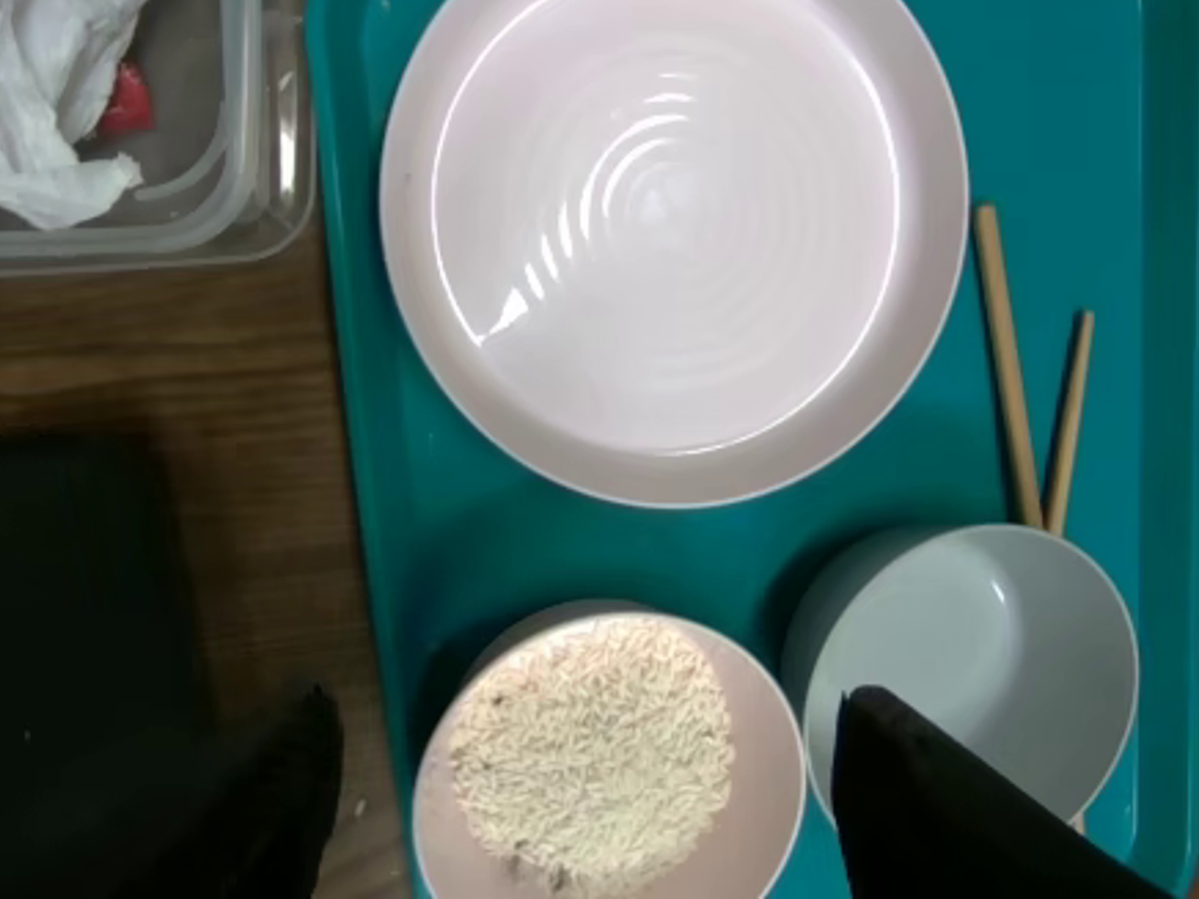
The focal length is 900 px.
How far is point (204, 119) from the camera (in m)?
0.259
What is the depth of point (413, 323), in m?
0.268
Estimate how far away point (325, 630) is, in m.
0.291
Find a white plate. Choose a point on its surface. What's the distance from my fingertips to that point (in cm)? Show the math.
Where the fingertips would meet: pixel (583, 723), depth ≈ 9.5 cm
White plate: pixel (677, 166), depth ≈ 28.7 cm
Ahead = object depth − fingertip depth = 28.7 − 9.5 = 19.2 cm
Right of the fingertips ≈ 2.8 cm
Down from the fingertips ≈ -11.1 cm
Distance = √(ahead² + right² + down²) = √(19.2² + 2.8² + (-11.1)²) = 22.4 cm
